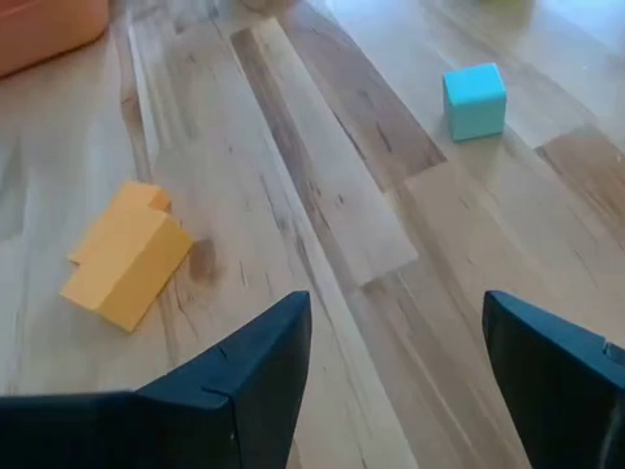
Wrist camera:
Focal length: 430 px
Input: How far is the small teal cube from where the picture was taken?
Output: 23.2 cm
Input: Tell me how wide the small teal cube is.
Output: 3.2 cm
